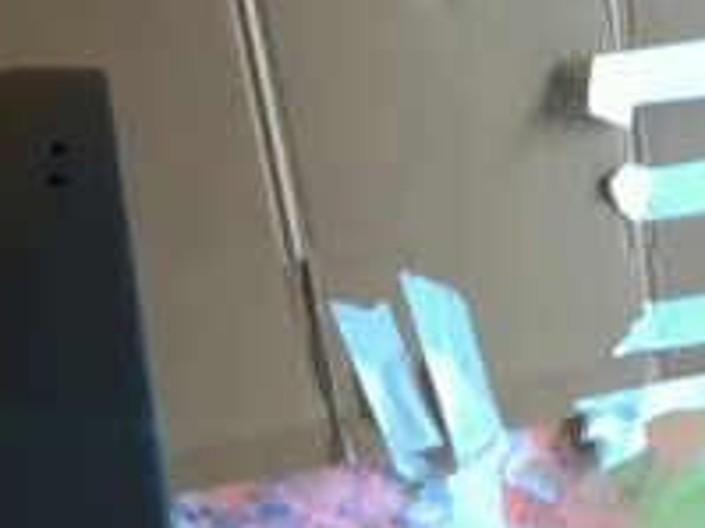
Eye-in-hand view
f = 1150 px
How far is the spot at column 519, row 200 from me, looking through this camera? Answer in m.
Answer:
roughly 1.099 m
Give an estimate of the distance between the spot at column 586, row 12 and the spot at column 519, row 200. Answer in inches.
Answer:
roughly 6.8 in
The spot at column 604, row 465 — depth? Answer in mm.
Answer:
roughly 1230 mm
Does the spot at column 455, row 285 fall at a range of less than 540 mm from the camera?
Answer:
no
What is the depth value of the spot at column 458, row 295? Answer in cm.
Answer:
roughly 112.6 cm
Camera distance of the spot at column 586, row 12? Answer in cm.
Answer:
roughly 104.1 cm
